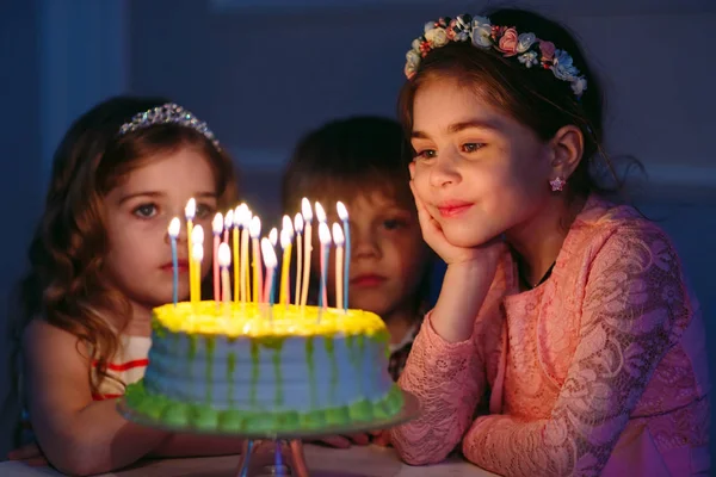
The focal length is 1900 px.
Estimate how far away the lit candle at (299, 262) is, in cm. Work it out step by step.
Opposite edges: (298, 212), (298, 305)
Real size ≈ 7.6 cm
Size in pixels = 305 - 212 = 93 px
Depth = focal length × real size / size in pixels = 1900 × 7.6 / 93 = 155.3 cm
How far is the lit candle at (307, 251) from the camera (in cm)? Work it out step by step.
Opposite edges: (307, 197), (306, 304)
Real size ≈ 8.7 cm
Size in pixels = √((307 - 306)² + (304 - 197)²) = 107 px
Depth = focal length × real size / size in pixels = 1900 × 8.7 / 107 = 154.5 cm
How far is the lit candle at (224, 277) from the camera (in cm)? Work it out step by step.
Opposite edges: (224, 242), (224, 303)
Real size ≈ 4.9 cm
Size in pixels = 303 - 242 = 61 px
Depth = focal length × real size / size in pixels = 1900 × 4.9 / 61 = 152.6 cm
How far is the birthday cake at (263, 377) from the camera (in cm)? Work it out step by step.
Opposite edges: (124, 391), (402, 408)
Real size ≈ 21.5 cm
Size in pixels = √((402 - 124)² + (408 - 391)²) = 279 px
Depth = focal length × real size / size in pixels = 1900 × 21.5 / 279 = 146.4 cm
